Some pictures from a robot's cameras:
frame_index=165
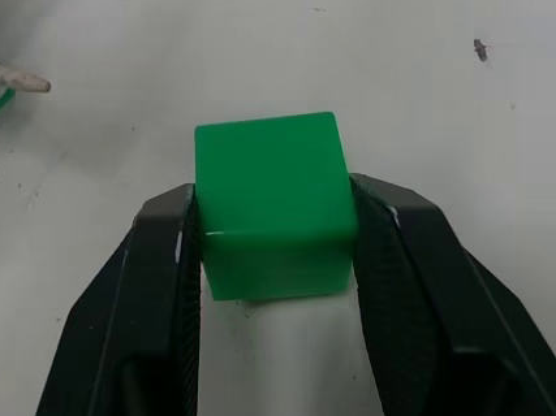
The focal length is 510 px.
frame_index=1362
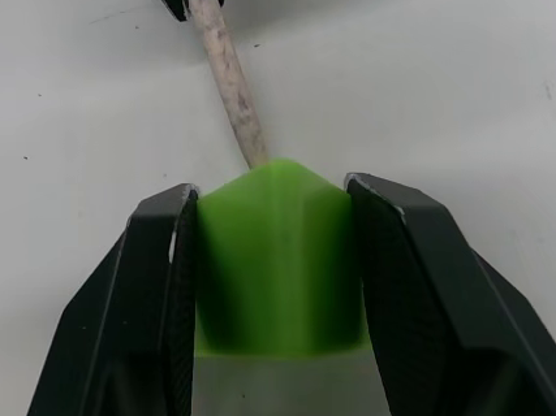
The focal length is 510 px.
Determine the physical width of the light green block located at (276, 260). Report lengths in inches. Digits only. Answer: 1.1
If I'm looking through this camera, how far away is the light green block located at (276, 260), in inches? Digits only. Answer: 3.1
